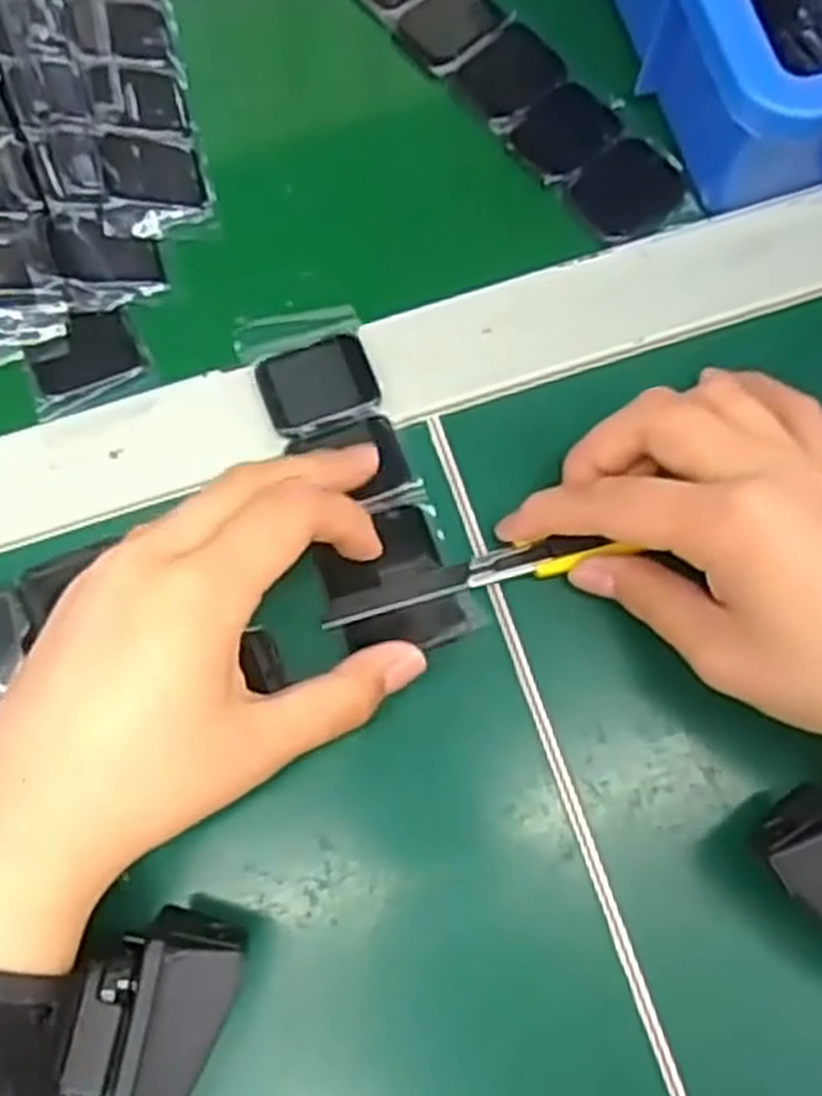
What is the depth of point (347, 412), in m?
0.331
